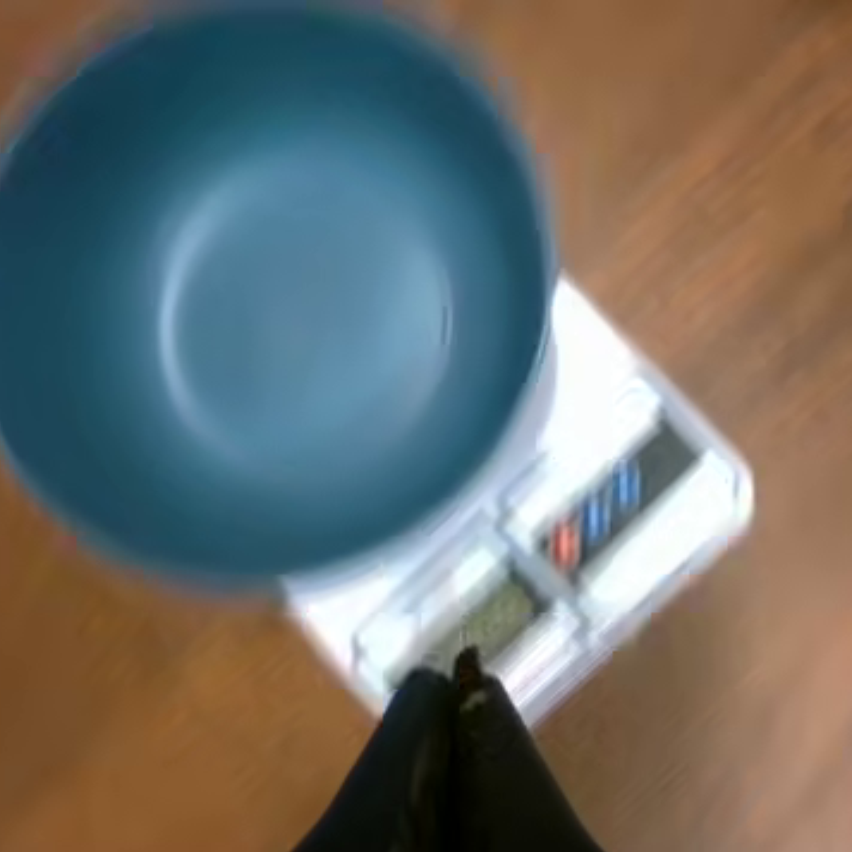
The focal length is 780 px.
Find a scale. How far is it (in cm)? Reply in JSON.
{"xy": [606, 506], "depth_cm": 27.3}
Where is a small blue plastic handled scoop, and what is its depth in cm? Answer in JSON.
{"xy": [259, 262], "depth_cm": 27.5}
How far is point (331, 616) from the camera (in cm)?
28.1
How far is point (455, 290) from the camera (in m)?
0.265
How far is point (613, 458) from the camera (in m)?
0.273
